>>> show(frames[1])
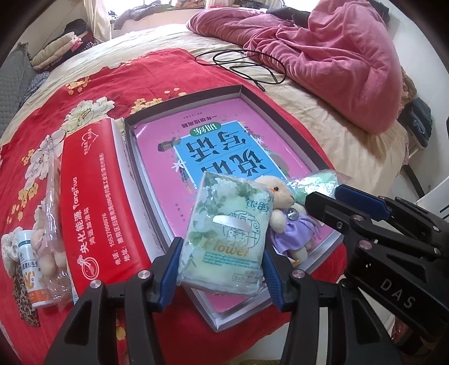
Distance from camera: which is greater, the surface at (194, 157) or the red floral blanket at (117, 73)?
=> Looks like the red floral blanket at (117, 73).
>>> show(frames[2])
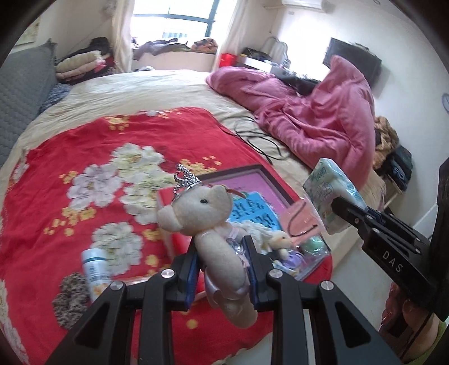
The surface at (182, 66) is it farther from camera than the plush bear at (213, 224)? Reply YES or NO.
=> YES.
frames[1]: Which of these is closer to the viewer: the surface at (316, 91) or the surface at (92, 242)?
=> I'd say the surface at (92, 242).
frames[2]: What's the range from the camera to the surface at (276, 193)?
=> It's about 45 cm away.
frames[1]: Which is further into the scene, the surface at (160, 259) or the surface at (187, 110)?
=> The surface at (187, 110), it's more distant.
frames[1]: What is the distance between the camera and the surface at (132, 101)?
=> Looks like 29 cm.
